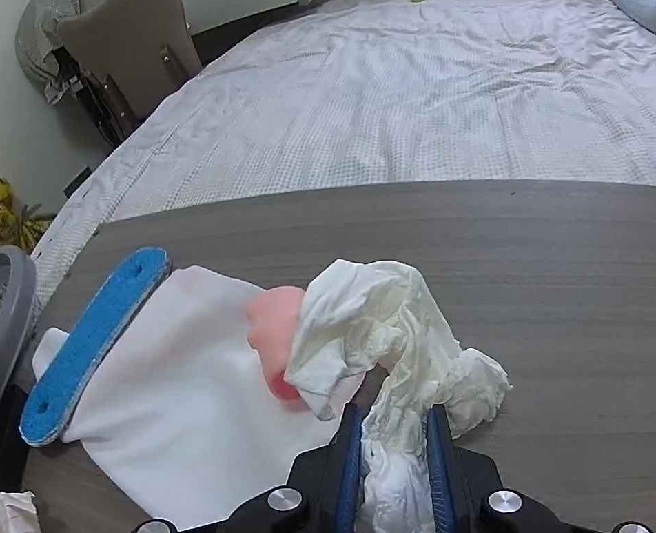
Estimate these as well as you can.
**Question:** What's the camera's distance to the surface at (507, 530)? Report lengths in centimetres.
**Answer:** 5.9 centimetres

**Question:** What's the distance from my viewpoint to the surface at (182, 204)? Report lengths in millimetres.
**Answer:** 509 millimetres

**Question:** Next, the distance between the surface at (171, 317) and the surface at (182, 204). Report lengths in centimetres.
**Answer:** 35.1 centimetres

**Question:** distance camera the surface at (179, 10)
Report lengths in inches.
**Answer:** 38.7 inches

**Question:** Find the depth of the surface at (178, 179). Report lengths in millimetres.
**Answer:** 568 millimetres

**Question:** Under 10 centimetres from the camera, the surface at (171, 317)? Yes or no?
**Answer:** no

